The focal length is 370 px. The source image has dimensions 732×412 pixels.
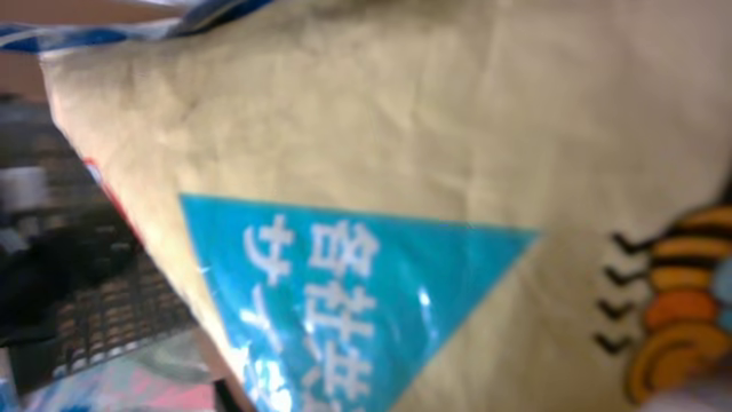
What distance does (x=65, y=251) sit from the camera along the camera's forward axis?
371 millimetres

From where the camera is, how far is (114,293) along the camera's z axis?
0.53 meters

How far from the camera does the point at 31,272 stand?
351 mm

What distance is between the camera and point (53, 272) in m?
0.36

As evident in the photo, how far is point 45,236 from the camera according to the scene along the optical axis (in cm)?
37.0

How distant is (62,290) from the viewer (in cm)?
37.1

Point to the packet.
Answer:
(379, 172)
